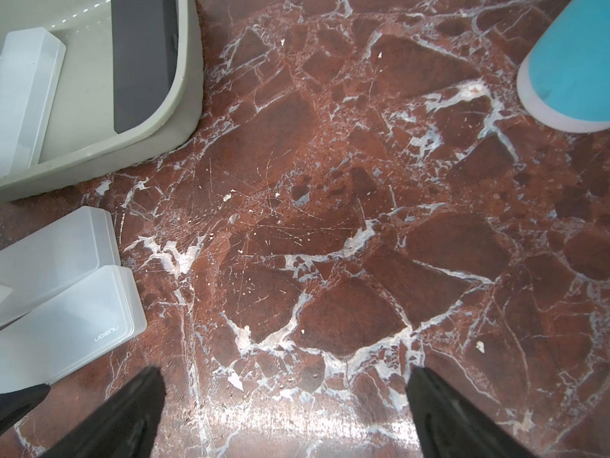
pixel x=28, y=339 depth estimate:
23.5 cm
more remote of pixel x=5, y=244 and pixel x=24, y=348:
pixel x=5, y=244
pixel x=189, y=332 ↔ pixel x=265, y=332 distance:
7.6 cm
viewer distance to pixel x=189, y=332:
23.8 cm
